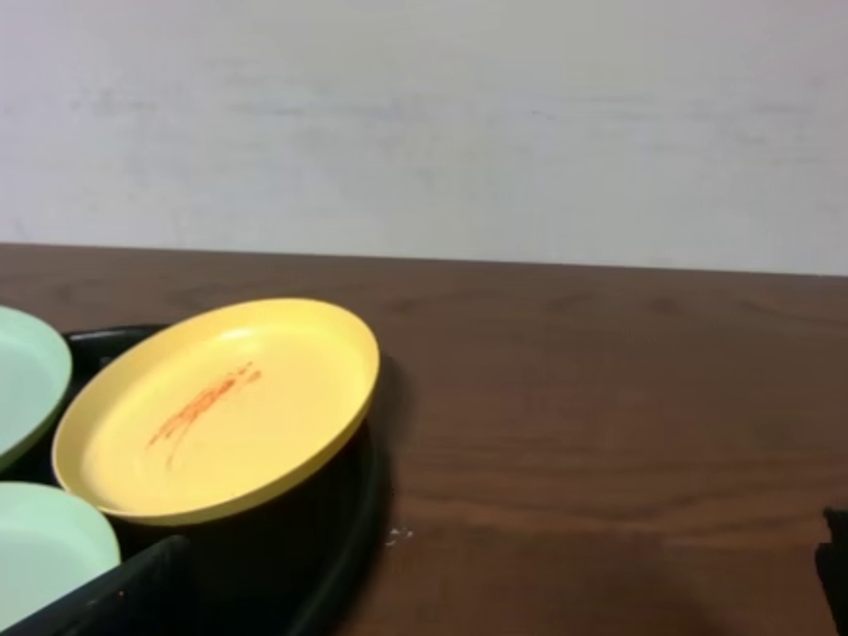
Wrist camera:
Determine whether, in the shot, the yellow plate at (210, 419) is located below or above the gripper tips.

Above.

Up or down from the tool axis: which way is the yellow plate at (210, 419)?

Down.

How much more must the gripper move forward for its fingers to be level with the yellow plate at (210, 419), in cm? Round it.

~25 cm.

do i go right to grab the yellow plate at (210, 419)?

No.

